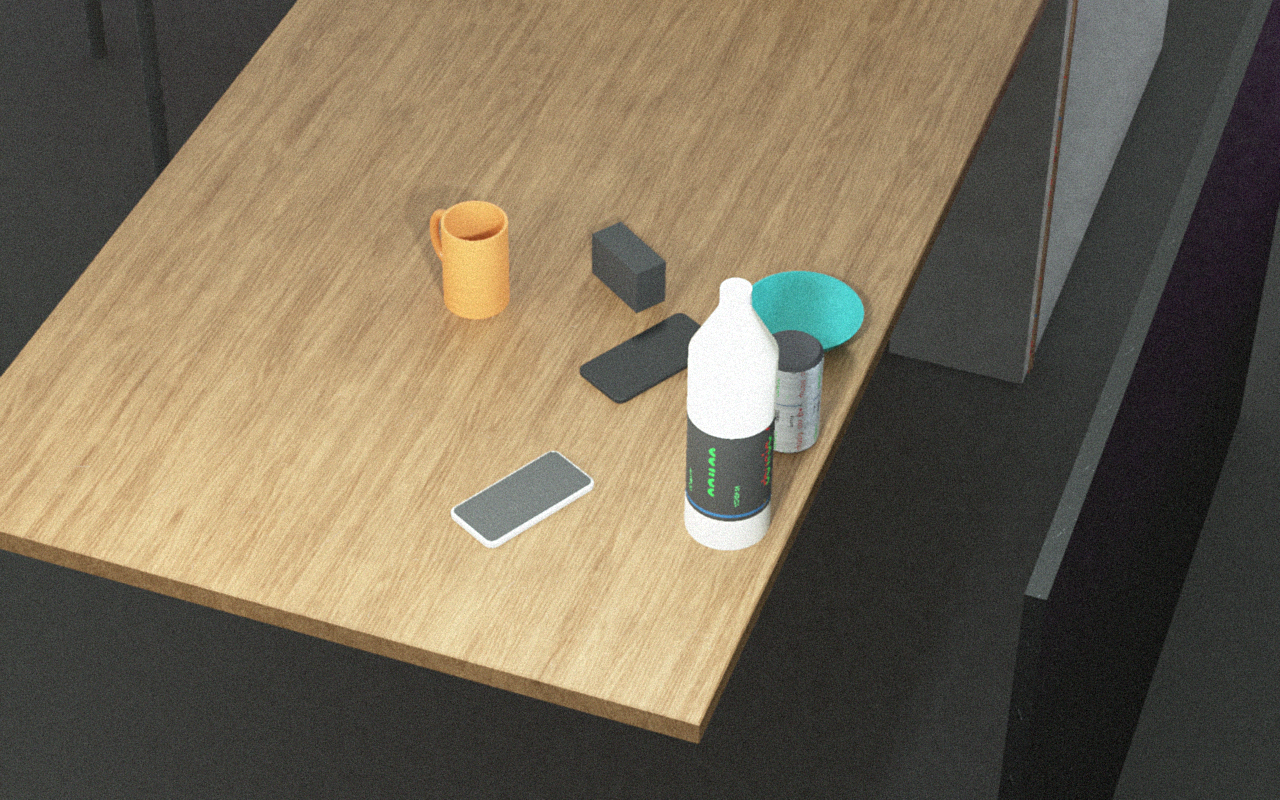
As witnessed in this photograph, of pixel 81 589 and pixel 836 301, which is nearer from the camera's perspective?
pixel 836 301

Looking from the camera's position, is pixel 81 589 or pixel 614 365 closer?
pixel 614 365

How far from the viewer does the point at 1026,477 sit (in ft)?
14.367

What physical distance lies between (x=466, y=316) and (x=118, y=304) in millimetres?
388

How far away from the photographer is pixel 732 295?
9.805 ft

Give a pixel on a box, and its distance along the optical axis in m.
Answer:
(628,267), 3.420 m

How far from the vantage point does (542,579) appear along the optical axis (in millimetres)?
3138

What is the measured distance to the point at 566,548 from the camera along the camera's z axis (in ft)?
10.404

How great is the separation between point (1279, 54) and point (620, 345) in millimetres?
884

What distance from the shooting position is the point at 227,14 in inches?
204.86

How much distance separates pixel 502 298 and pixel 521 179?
0.779 feet

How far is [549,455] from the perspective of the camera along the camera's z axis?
128.45 inches

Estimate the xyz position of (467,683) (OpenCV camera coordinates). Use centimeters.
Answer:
(-22.6, 37.2, 407.6)

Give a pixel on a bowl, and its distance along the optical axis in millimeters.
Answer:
[808, 306], 3451 millimeters

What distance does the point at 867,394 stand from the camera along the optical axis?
4.507m

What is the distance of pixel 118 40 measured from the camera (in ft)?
16.880

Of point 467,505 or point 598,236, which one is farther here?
point 598,236

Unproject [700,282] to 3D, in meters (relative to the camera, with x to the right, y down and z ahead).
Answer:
(0.068, -0.132, 3.489)

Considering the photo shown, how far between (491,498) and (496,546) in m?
0.065
